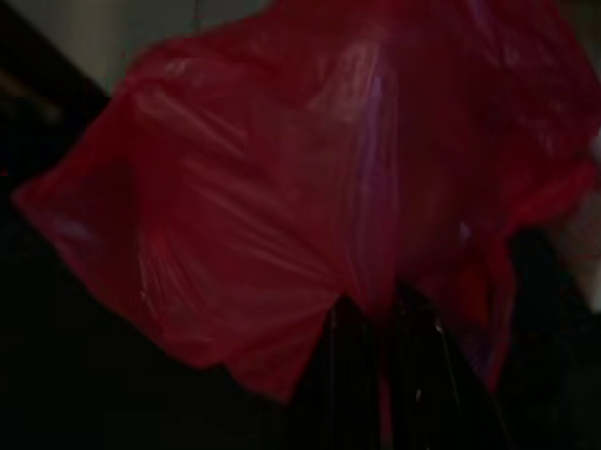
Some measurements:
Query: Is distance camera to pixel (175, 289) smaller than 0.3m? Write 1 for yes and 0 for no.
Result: 1
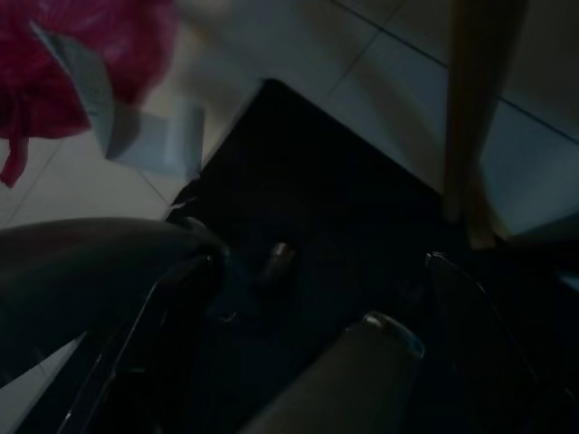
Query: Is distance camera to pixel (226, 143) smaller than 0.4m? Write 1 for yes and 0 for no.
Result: 0
